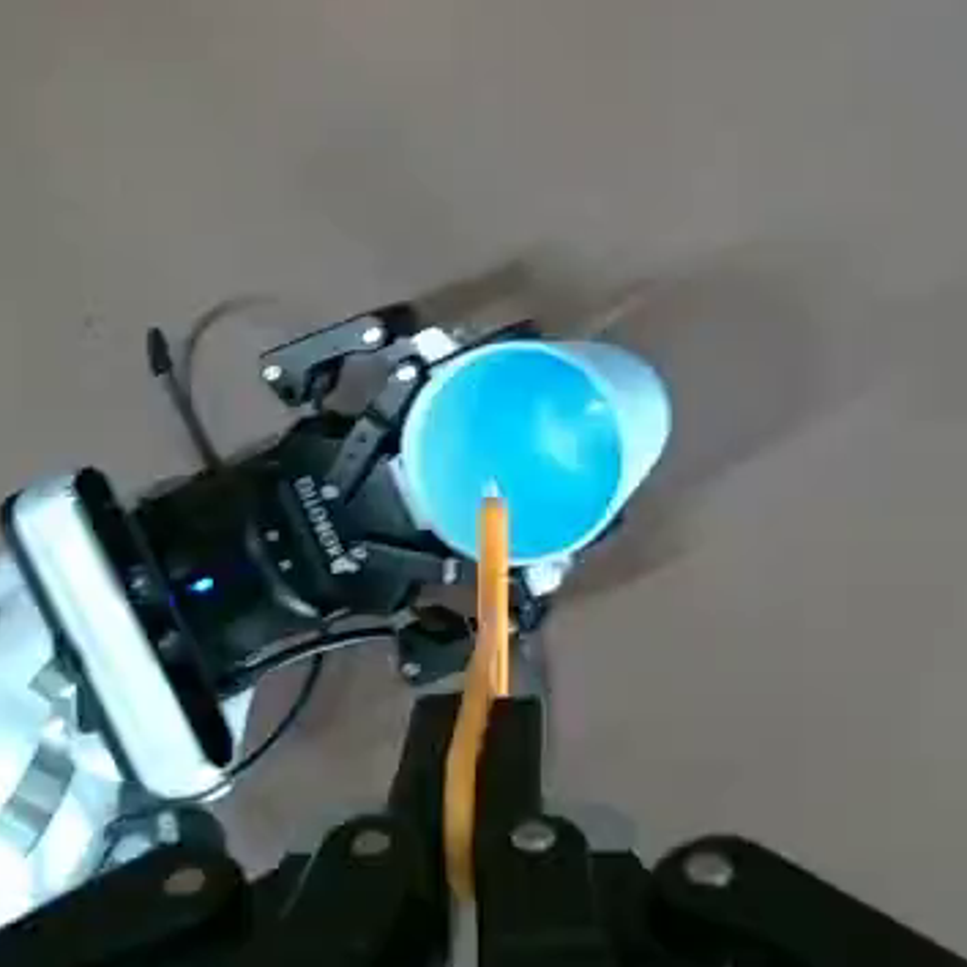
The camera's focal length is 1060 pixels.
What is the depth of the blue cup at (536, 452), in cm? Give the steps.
Real size ≈ 6.8 cm
Endpoints: (536, 342), (536, 561)
Size in pixels = 561 - 342 = 219 px
Depth = focal length · real size / size in pixels = 1060 · 6.8 / 219 = 32.9 cm
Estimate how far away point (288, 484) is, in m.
0.361
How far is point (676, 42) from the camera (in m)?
0.388
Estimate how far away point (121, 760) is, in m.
0.344
